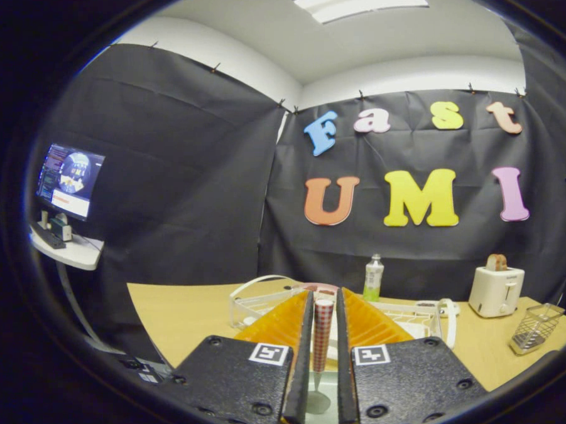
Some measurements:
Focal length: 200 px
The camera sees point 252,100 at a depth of 120.8 cm.
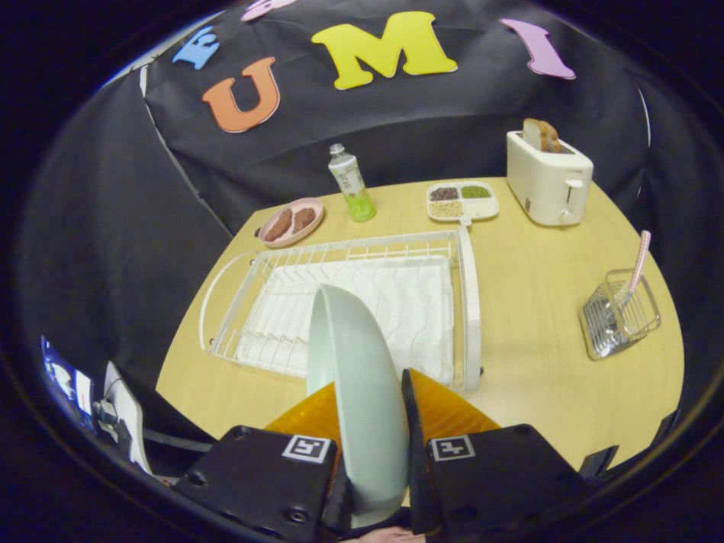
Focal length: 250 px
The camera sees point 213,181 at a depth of 75.8 cm.
